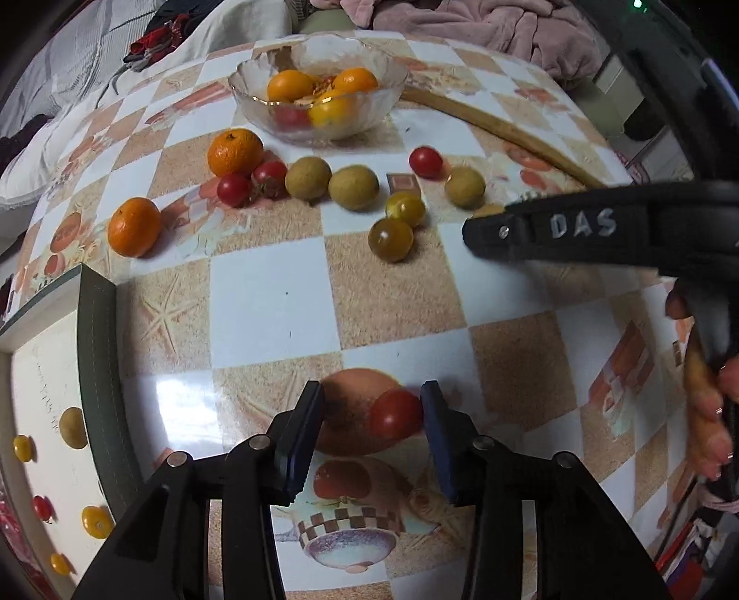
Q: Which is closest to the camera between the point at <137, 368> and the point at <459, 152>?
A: point at <137, 368>
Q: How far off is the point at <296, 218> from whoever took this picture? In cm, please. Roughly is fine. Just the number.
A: 15
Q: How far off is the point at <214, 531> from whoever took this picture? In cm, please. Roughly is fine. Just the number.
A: 10
